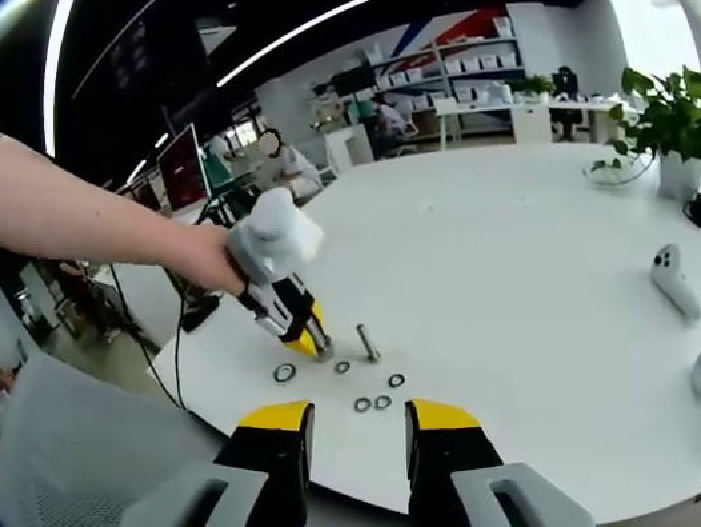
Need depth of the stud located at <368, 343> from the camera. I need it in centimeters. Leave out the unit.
31.6
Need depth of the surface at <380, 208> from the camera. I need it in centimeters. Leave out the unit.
74.6
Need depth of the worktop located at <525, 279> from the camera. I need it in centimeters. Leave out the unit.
35.3
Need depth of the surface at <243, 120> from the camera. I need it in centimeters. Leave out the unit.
480.6
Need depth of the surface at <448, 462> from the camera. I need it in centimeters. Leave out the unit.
6.1
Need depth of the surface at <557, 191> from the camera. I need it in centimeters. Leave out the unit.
53.2
